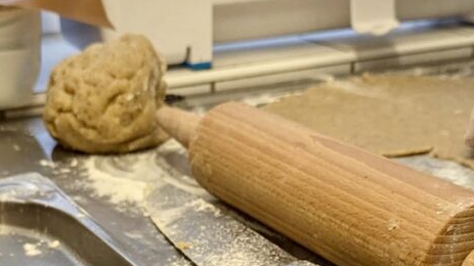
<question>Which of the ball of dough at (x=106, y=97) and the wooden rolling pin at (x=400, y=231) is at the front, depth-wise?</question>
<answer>wooden rolling pin</answer>
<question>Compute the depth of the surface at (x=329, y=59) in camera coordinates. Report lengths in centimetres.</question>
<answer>136.0</answer>
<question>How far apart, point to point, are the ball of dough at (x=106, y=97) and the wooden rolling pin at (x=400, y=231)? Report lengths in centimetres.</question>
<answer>33.8</answer>
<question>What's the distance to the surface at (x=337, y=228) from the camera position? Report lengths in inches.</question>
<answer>34.1</answer>
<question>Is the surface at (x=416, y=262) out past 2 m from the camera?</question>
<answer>nope</answer>
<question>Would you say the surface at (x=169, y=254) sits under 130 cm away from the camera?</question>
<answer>yep</answer>
